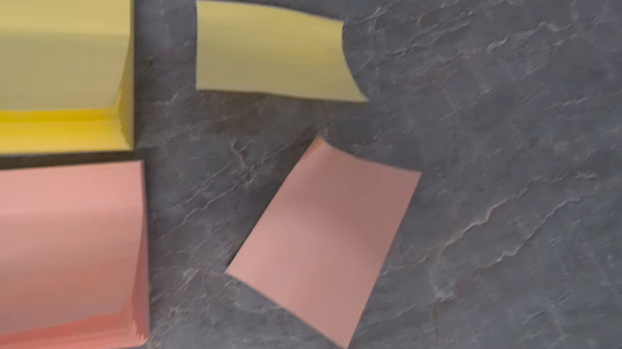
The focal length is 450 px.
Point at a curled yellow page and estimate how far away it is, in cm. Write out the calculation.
Position in the image: (265, 48)
Opposite edges: (197, 44), (344, 56)
Size in the image = √((344 − 197)² + (56 − 44)²) = 147 px
True size ≈ 7.6 cm
Distance = focal length × true size / size in the image = 450 × 7.6 / 147 = 23.3 cm
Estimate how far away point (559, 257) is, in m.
0.240
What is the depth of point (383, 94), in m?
0.241
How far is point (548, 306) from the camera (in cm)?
23.5
